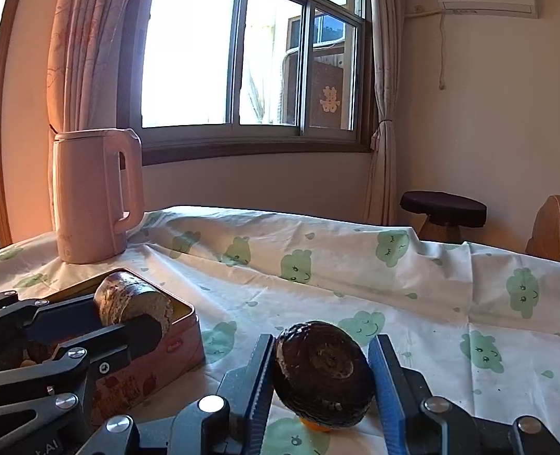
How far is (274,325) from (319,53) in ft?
6.791

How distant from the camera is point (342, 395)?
3.49 inches

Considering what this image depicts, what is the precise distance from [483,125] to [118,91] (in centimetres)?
228.8

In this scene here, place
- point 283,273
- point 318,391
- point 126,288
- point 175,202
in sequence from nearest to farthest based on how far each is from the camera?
1. point 318,391
2. point 126,288
3. point 283,273
4. point 175,202

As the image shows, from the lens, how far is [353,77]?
7.026 feet

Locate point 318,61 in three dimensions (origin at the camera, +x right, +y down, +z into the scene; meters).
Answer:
(0.228, -1.125, 1.939)

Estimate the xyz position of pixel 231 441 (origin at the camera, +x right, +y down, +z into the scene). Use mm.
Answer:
(-14, 52, 66)

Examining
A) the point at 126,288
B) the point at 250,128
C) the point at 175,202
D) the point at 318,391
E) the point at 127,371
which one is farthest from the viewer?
the point at 250,128

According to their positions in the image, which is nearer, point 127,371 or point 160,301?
point 160,301

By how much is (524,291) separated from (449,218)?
1679mm

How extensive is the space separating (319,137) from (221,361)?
1.926 metres

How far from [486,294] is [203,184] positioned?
1.310 meters

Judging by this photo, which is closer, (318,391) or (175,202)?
(318,391)

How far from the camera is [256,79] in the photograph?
164.0cm

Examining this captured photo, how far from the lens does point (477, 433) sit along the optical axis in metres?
0.052

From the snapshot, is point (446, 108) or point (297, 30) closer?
point (297, 30)

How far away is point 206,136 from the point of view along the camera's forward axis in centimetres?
146.9

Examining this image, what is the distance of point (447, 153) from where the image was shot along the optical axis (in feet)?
7.102

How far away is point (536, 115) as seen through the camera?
160.1cm

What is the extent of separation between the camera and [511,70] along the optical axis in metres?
1.651

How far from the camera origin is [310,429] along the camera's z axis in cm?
18.1

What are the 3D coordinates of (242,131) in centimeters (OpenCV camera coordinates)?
(-20.4, -50.2, 160.2)

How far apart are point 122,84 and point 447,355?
132.9 centimetres
